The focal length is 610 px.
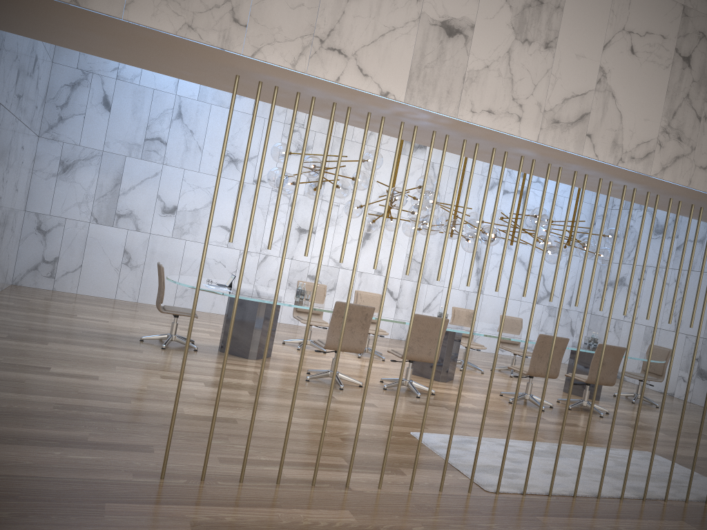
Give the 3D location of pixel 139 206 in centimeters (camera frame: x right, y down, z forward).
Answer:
(-377, -103, 1077)

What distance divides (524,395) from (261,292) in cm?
380

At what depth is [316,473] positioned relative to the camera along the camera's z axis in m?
4.00

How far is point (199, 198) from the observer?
11115mm

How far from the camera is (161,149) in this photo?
10.8 m

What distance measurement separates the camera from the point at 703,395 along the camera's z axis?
11.4 metres

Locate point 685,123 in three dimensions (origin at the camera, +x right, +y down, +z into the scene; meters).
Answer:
(2.44, -1.04, 4.50)

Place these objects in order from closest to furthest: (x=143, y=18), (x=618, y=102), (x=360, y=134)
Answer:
(x=143, y=18)
(x=618, y=102)
(x=360, y=134)

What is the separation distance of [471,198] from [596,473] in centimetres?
825

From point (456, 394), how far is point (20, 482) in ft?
18.8

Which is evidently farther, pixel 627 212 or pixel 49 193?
pixel 627 212

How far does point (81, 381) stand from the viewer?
538cm

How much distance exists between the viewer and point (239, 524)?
3.28 m

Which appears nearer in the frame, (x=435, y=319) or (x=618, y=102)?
(x=618, y=102)

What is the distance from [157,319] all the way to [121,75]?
170 inches

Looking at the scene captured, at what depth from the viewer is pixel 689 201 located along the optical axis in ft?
16.7

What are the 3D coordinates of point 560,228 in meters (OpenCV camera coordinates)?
(4.71, -0.84, 13.91)

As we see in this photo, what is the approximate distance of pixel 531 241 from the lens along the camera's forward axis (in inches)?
538

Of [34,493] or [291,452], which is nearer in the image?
[34,493]

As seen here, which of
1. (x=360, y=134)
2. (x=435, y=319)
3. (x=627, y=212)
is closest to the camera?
(x=435, y=319)

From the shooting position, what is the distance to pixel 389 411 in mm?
6406

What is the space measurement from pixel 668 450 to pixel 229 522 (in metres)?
5.79

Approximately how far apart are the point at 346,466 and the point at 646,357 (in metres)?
6.78
